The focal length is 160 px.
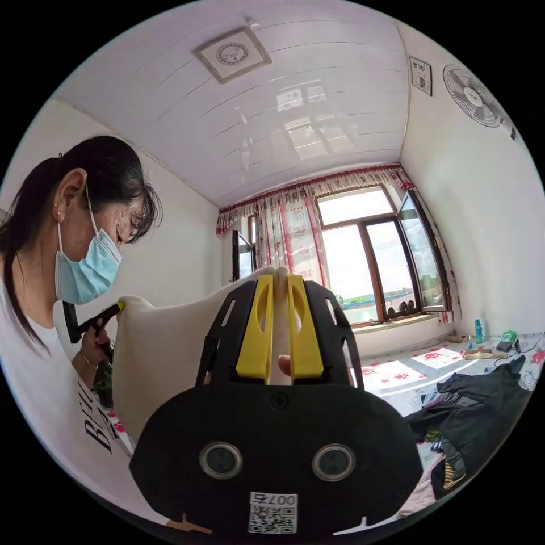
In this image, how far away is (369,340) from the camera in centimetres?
200.4

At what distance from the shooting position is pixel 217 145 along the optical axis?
1781 millimetres

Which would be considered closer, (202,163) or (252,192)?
(202,163)

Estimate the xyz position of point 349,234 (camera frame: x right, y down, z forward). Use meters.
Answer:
(1.369, -0.735, 2.521)

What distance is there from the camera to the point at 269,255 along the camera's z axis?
2.880m

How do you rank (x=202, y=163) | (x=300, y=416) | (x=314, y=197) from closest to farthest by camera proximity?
1. (x=300, y=416)
2. (x=202, y=163)
3. (x=314, y=197)

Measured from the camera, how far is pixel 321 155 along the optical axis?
2111 millimetres

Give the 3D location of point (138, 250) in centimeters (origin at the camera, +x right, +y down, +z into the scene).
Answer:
(-160.7, -32.9, 153.1)

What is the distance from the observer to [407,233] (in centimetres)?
208.7

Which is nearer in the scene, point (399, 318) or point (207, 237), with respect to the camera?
point (399, 318)

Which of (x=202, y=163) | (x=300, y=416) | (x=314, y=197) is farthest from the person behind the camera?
(x=314, y=197)

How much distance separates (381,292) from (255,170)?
297.3 centimetres

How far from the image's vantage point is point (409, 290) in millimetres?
2094

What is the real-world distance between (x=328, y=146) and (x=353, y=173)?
79.1cm

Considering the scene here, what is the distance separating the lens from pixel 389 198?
2226mm

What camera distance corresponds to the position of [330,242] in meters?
2.617

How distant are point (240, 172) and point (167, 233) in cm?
158.5

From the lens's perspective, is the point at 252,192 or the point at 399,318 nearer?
the point at 399,318

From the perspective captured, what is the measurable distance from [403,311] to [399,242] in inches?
46.63

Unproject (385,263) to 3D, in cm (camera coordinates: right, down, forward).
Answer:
(193.6, -23.7, 228.8)

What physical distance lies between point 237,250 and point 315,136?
7.607ft

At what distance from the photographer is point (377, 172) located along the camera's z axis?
7.232ft

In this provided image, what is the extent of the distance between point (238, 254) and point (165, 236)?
130.3cm
